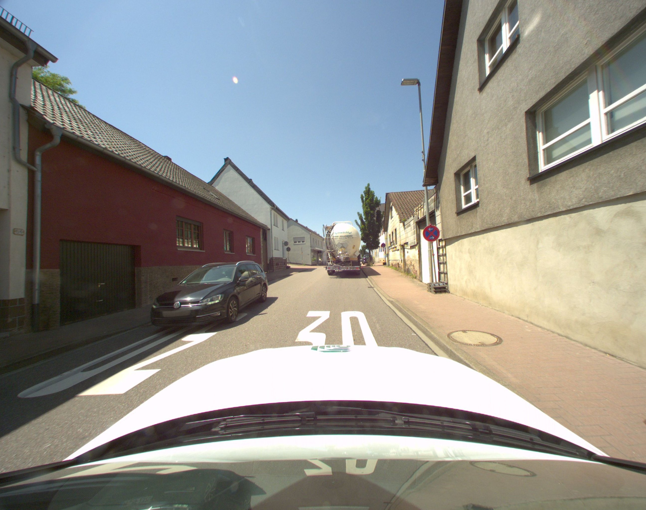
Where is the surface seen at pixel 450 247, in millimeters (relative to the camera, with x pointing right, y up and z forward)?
(4046, 206, 7932)

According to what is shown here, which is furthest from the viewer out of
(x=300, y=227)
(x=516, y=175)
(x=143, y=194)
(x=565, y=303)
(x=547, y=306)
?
(x=300, y=227)

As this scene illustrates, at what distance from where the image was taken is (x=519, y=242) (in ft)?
15.1

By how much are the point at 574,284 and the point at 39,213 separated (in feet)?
34.4

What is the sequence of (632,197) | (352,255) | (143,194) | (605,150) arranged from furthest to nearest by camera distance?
1. (352,255)
2. (143,194)
3. (605,150)
4. (632,197)

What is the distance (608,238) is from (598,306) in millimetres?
883

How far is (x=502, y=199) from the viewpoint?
4968 millimetres

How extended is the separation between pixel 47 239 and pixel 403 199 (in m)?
19.1

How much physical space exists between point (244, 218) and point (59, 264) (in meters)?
11.4

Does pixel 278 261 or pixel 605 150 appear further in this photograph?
pixel 278 261

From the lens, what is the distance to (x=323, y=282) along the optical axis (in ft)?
45.8

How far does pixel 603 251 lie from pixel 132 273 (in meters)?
11.4

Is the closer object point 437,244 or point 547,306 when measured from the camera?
point 547,306

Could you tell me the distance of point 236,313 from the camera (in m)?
6.19

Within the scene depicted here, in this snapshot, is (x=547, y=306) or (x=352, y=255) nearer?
(x=547, y=306)

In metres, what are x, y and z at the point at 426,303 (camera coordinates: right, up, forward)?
(2.69, -1.35, 6.56)

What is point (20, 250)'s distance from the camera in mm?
5179

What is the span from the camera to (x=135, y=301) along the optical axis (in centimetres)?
839

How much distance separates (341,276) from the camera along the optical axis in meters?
17.4

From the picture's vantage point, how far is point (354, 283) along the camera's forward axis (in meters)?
13.0

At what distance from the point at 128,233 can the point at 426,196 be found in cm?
1117

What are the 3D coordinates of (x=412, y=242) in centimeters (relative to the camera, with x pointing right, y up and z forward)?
(473, 59, 1348)

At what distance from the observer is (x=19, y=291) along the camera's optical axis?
5166 millimetres
